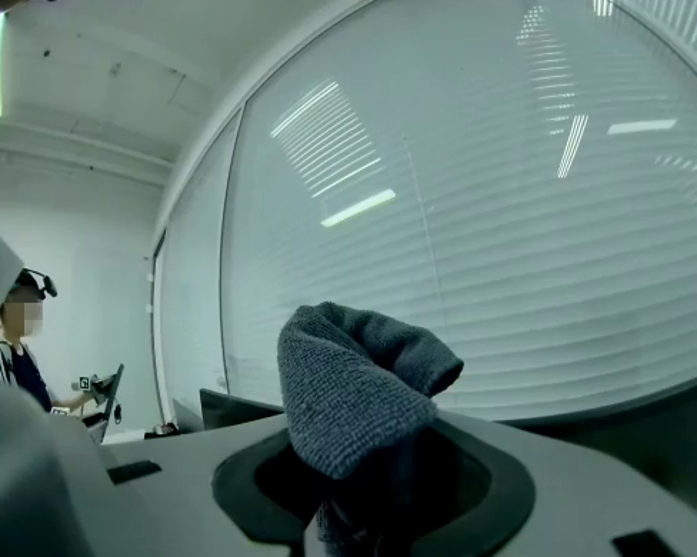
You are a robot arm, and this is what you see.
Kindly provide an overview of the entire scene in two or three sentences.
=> The wide-angle view shows an indoor room with white walls and a large glass partition covered by closed horizontal blinds, which reflects bright lights. In the foreground, a dark gripper holds a folded, textured cloth over a pale surface. A person wearing a device on the head is partly visible at the left side.
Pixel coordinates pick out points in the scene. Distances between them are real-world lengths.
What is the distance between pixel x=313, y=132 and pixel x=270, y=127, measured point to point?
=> 10.9 inches
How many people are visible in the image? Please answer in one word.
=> One
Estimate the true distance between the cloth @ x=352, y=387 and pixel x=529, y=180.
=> 13.0 inches
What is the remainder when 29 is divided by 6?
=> The remainder is 5.
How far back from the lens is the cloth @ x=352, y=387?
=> 2.5 inches
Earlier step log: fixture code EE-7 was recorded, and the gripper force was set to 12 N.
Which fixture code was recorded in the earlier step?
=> The recorded fixture code was EE-7.
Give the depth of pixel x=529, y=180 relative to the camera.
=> 8.6 inches
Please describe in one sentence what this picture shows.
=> A dark bluish-grey cloth is held up by a black gripper above a pale surface, with a large glass partition and closed blinds behind it.
